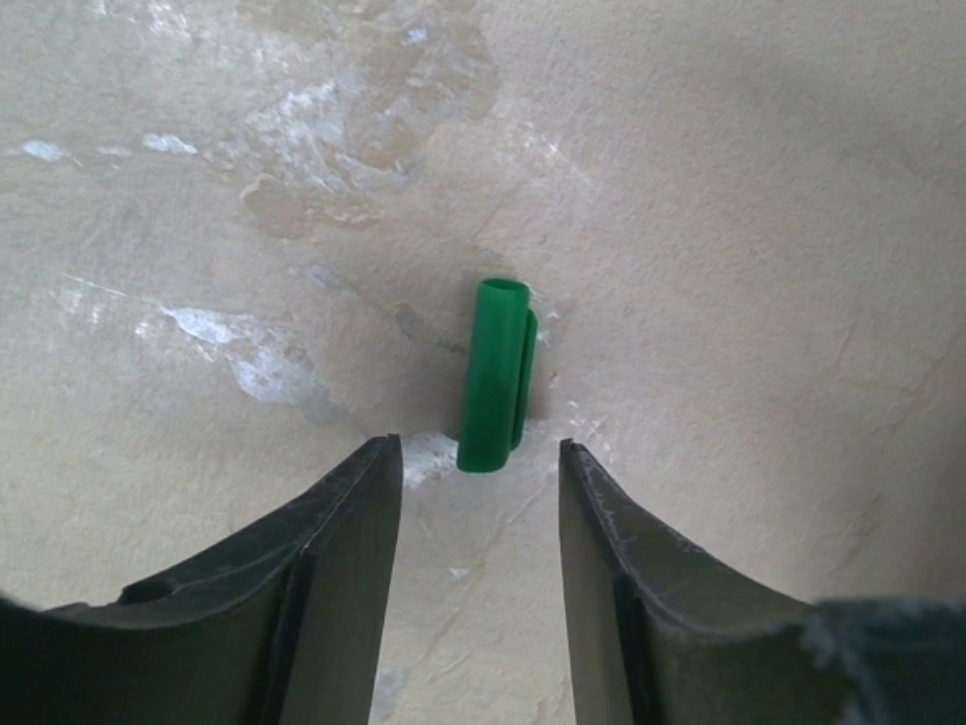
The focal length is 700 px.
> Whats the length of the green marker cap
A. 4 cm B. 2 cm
A
